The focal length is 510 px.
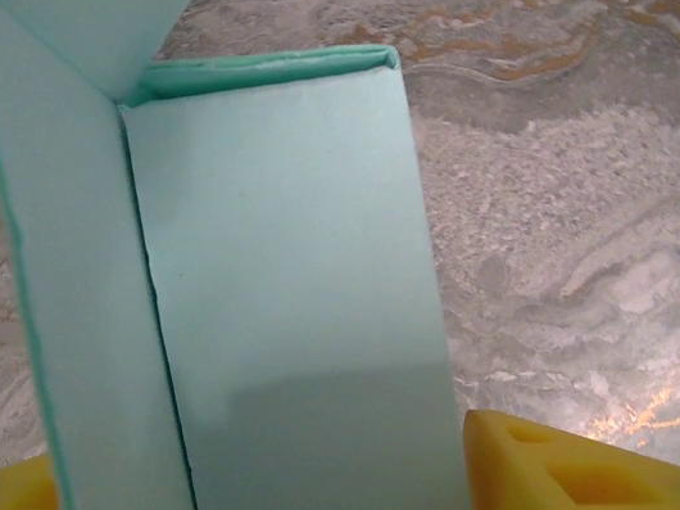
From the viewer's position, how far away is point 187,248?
0.069m

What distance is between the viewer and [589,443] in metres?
0.075

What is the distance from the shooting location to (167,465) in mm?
63

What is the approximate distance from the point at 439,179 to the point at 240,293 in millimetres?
115

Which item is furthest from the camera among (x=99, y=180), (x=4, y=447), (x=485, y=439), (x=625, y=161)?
(x=4, y=447)

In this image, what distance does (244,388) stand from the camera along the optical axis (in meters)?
0.070

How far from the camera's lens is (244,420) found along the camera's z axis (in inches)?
2.78

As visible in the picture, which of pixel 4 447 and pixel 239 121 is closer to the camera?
pixel 239 121

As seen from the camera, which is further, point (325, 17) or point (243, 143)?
point (325, 17)

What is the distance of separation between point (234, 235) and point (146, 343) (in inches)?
0.72

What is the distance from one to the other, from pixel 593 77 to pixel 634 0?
0.027m

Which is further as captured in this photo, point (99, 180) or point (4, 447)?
point (4, 447)

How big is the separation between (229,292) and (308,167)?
0.068ft

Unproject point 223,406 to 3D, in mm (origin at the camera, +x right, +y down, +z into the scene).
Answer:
(-16, 21, 70)

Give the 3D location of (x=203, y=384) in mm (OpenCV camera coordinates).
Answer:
(-19, 18, 70)

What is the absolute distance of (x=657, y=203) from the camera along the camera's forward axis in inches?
6.54

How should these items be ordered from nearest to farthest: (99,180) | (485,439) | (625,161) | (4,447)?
(99,180), (485,439), (625,161), (4,447)

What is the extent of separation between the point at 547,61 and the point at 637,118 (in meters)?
0.035

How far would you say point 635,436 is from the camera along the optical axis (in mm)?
173

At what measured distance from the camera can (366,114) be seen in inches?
2.81

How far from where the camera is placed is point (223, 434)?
7.0 cm

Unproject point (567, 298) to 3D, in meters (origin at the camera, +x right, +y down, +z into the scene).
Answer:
(0.076, 0.015, 0.171)

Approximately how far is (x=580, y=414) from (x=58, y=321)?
17.5cm
